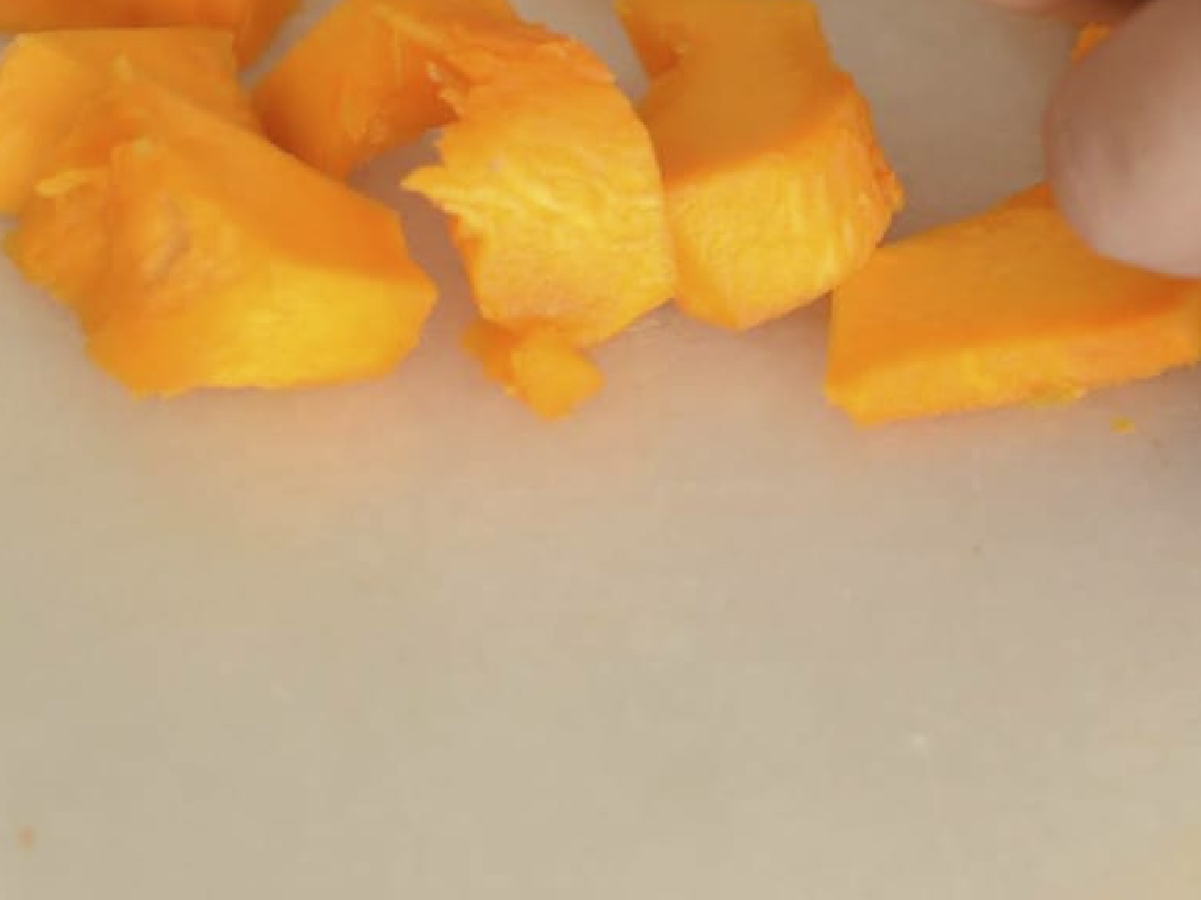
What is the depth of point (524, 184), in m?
0.325
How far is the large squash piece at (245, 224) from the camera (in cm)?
32.1
